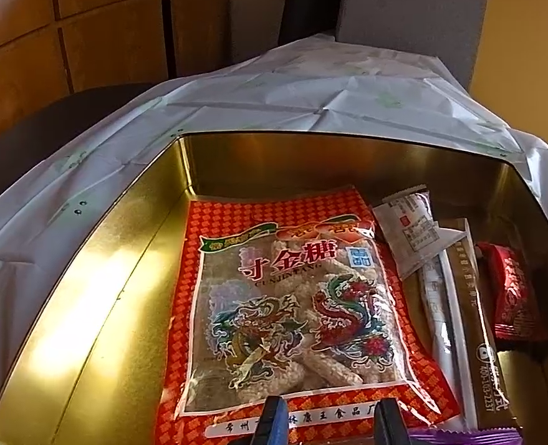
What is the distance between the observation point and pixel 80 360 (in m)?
0.192

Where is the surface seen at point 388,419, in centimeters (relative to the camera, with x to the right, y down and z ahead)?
(3.1, 5.4, 9.3)

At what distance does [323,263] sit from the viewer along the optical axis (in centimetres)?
22.2

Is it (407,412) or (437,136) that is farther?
(437,136)

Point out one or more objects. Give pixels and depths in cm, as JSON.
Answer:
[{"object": "gold tin box", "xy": [95, 308], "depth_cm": 21.1}, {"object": "red-orange candy bag", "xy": [295, 321], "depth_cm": 19.2}, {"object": "red packet", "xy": [516, 296], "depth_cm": 18.4}]

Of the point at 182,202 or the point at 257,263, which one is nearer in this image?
the point at 257,263

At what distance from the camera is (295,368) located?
0.550 feet

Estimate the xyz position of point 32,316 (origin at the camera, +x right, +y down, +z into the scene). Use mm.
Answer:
(-171, 54, 224)

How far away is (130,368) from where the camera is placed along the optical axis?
0.193 m

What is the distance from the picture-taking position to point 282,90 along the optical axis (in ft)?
1.695

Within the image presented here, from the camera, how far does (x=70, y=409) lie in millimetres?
172

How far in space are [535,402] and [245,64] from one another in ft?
2.374

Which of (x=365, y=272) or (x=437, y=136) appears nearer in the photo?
(x=365, y=272)

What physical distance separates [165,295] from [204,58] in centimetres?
120.8

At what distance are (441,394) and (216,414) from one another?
4.13 inches

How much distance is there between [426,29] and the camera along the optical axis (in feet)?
2.763

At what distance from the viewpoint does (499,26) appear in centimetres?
74.9

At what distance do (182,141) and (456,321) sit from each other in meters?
0.244
